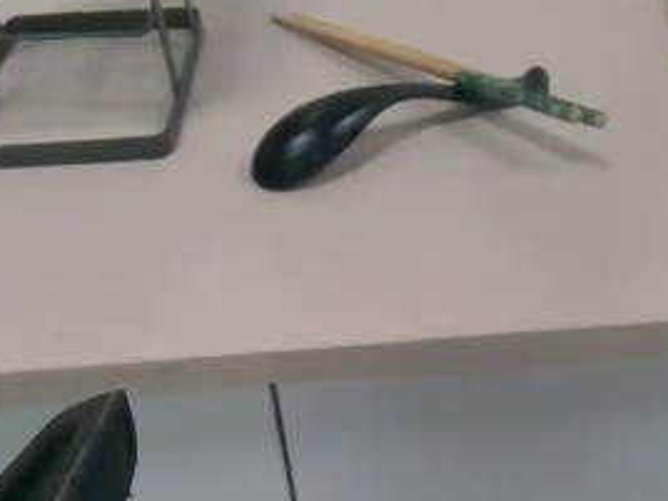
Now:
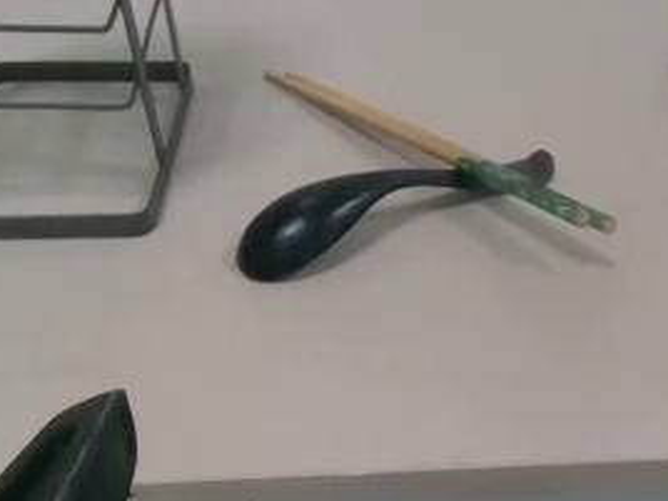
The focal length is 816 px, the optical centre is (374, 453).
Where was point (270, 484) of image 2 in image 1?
[289, 356]
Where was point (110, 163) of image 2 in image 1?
[130, 98]
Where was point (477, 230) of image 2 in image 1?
[477, 140]
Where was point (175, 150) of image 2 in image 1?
[189, 83]
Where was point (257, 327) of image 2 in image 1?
[272, 228]
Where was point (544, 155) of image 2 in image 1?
[539, 71]
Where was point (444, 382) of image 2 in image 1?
[449, 266]
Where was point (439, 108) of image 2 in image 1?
[438, 38]
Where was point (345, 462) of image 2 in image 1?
[358, 334]
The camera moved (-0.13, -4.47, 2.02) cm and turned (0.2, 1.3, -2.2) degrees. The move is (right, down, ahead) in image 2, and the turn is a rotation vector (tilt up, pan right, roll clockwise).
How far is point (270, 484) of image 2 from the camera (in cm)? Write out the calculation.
Same point in image 1: (289, 356)
Lens distortion: small
Without the rotation = (289, 356) rotated by (-0.2, -1.3, 2.2) degrees = (274, 355)
Disparity in y = 355 - 484 = -129 px
Pixels from centre = 355 - 453 = -98 px
Depth = (focal length × move down - pixels from centre × move ahead) / disparity = (816 × (-4.47) - (-98) × 2.02) / (-129) = (-3647.52 - (-197.96)) / (-129) = -3449.56 / (-129) = 26.7 cm
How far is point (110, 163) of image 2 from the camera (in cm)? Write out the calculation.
Same point in image 1: (130, 98)
Lens distortion: small
Without the rotation = (130, 98) rotated by (-0.2, -1.3, 2.2) degrees = (124, 89)
Disparity in y = 89 - 163 = -74 px
Pixels from centre = 89 - 453 = -364 px
Depth = (focal length × move down - pixels from centre × move ahead) / disparity = (816 × (-4.47) - (-364) × 2.02) / (-74) = (-3647.52 - (-735.28)) / (-74) = -2912.24 / (-74) = 39.4 cm
